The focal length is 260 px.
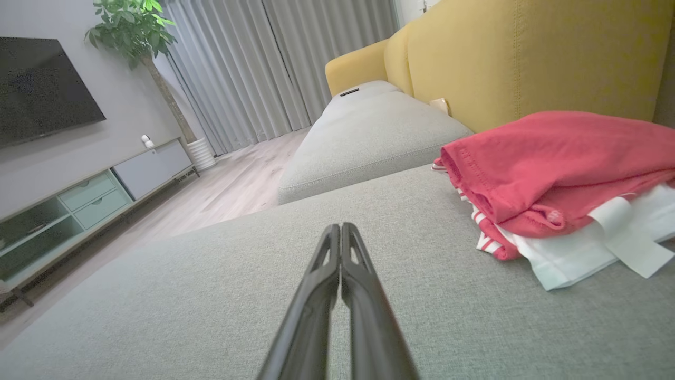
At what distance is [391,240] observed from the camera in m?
0.273

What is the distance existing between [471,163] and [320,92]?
3.755 meters

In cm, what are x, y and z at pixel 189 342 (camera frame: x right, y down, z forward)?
(-14.2, 12.5, 24.5)

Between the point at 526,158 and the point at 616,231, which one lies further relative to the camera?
the point at 526,158

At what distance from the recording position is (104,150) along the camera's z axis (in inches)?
93.94

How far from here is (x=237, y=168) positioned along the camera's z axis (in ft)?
9.243

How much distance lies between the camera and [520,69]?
48.9cm

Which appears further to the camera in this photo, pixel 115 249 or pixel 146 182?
pixel 146 182

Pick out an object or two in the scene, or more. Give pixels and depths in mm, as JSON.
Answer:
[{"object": "garment", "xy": [553, 164], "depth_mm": 210}]

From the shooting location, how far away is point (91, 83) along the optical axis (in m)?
2.363

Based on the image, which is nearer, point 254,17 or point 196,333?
point 196,333

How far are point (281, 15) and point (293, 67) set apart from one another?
1.987ft

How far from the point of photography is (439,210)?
294 millimetres

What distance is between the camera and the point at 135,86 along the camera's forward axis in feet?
9.426

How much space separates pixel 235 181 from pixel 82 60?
6.162 feet

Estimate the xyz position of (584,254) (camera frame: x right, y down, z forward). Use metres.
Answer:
(0.177, 0.031, 0.180)

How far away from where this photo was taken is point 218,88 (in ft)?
11.967

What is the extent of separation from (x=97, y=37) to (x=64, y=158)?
139.7cm
